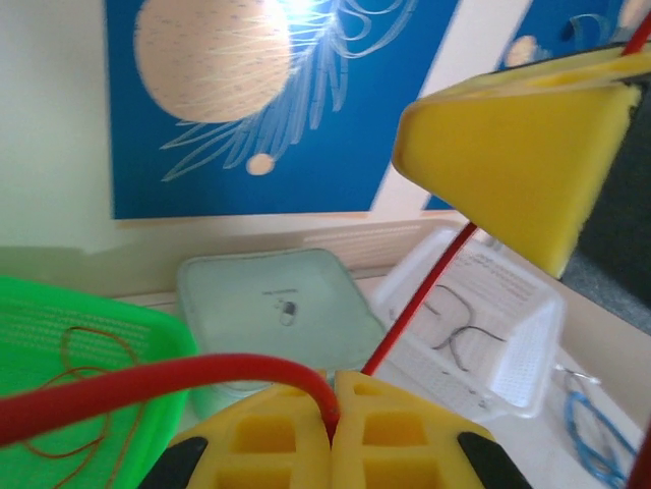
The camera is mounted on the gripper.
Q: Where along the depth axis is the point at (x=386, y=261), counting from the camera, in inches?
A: 33.6
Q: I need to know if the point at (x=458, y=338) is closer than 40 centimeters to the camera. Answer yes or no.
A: No.
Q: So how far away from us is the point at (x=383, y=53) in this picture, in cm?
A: 52.9
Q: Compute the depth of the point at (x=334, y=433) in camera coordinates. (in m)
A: 0.065
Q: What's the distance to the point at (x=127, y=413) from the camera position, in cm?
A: 46.0
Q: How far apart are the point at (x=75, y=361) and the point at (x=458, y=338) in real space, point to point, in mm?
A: 587
